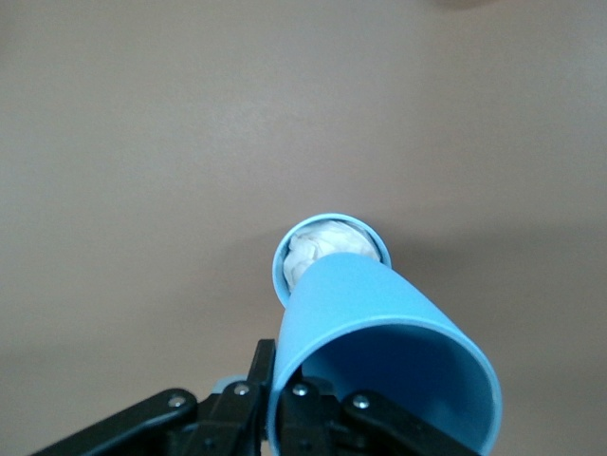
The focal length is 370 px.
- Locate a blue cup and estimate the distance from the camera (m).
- (379, 356), 0.195 meters
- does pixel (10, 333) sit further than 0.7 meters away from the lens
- Nope.
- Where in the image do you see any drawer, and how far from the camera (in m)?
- I'd need a view that shows the drawer, and this one doesn't.
